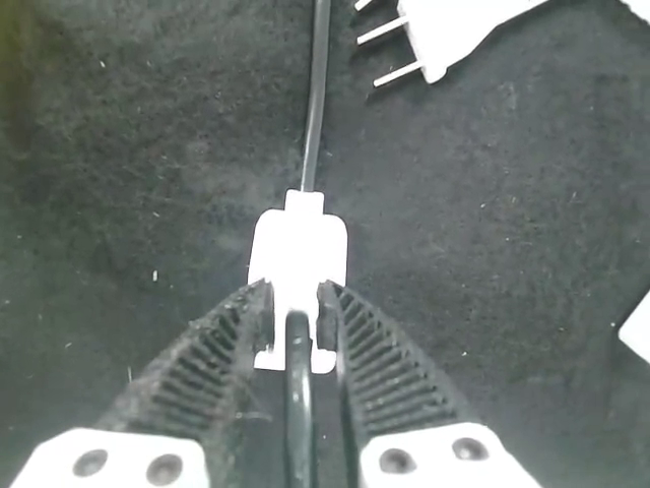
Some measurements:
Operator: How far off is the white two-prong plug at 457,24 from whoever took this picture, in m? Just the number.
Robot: 0.110
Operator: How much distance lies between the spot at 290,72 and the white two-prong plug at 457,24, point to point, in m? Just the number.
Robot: 0.041
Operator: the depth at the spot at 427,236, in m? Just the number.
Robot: 0.129
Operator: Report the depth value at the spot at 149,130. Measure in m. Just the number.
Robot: 0.120
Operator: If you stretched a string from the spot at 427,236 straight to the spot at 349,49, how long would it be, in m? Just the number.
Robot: 0.053
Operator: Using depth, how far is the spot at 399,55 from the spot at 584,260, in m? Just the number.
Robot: 0.078
